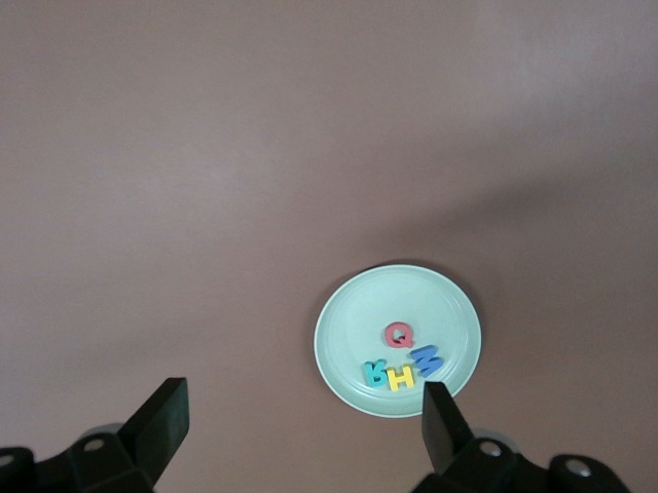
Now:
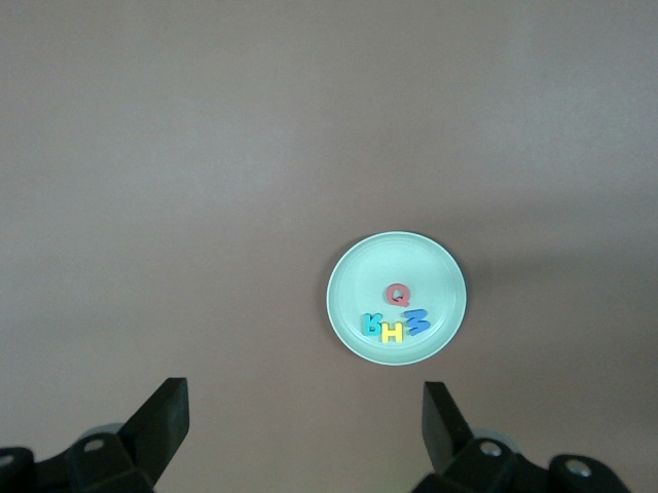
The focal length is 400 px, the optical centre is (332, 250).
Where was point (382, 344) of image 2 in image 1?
[392, 393]
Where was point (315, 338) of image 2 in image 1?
[312, 396]
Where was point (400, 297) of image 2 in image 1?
[402, 337]
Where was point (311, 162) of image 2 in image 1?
[270, 199]
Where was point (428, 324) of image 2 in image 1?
[441, 360]
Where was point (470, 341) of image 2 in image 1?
[493, 373]
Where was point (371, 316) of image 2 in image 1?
[373, 364]
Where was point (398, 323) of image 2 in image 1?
[405, 366]
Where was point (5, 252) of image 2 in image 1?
out of view
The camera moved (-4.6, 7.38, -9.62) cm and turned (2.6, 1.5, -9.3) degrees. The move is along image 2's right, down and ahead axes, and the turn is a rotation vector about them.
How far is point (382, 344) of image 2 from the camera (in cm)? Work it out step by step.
Same point in image 1: (392, 393)
Lens distortion: small
With the camera's turn undone = (392, 393) rotated by (-2.6, -1.5, 9.3) degrees = (357, 420)
Disparity in y = 420 - 344 = 76 px
Pixels from centre = 420 - 250 = 170 px
Depth = (focal length × move down - pixels from centre × move ahead) / disparity = (400 × 7.38 - 170 × (-9.62)) / 76 = (2952 - (-1635.4)) / 76 = 4587.4 / 76 = 60.4 cm
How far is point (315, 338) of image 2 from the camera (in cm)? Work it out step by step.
Same point in image 1: (312, 396)
Lens distortion: small
With the camera's turn undone = (312, 396) rotated by (-2.6, -1.5, 9.3) degrees = (276, 411)
Disparity in y = 411 - 338 = 73 px
Pixels from centre = 411 - 250 = 161 px
Depth = (focal length × move down - pixels from centre × move ahead) / disparity = (400 × 7.38 - 161 × (-9.62)) / 73 = (2952 - (-1548.82)) / 73 = 4500.82 / 73 = 61.7 cm
